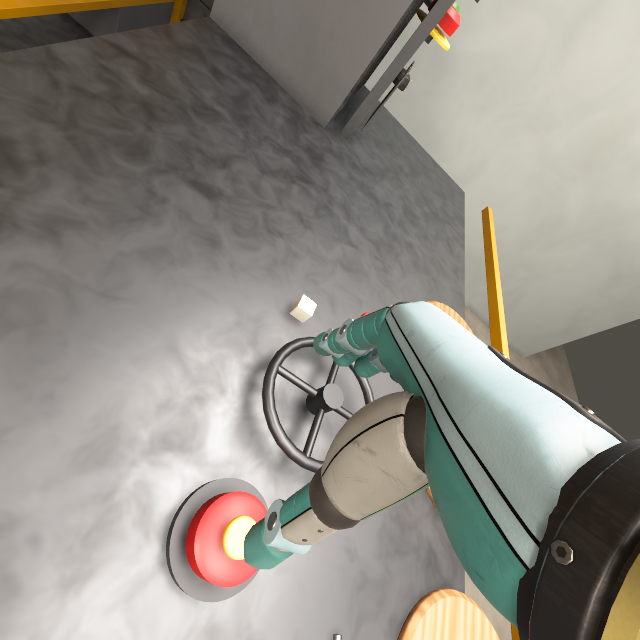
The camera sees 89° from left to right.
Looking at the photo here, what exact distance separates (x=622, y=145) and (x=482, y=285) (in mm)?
1213

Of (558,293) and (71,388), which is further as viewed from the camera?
(558,293)

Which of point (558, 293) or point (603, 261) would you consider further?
point (558, 293)

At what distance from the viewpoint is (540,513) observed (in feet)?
0.19

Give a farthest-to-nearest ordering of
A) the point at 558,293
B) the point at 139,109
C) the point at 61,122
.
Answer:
the point at 558,293 > the point at 139,109 > the point at 61,122

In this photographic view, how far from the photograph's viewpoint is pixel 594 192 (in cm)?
207.4

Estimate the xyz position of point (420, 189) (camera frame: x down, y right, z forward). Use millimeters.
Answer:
(-463, 357, 1150)

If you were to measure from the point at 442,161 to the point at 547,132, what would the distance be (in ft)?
1.94

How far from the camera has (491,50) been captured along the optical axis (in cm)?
175.4

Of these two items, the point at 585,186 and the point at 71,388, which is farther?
the point at 585,186

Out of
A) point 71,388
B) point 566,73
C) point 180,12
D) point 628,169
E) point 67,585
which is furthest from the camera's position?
point 628,169

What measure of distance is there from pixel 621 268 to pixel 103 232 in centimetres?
315.0

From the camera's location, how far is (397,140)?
1228 mm

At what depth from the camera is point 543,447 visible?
65 millimetres

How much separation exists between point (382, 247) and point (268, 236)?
34.0 centimetres

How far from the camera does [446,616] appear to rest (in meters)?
0.46

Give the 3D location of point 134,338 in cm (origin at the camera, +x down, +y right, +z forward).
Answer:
(2.2, -22.4, 39.1)

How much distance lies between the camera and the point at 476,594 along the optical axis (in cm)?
164.7

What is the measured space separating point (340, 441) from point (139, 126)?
63.7 cm

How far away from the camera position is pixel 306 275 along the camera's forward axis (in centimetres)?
61.5

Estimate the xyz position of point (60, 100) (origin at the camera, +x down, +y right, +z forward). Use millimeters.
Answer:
(-319, -377, 470)

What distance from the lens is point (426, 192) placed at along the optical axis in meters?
1.17
